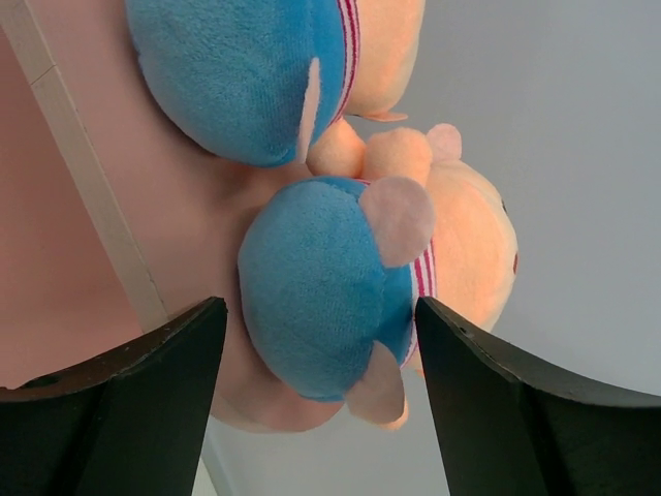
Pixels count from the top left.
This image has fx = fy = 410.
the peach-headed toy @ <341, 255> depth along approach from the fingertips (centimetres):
0.8
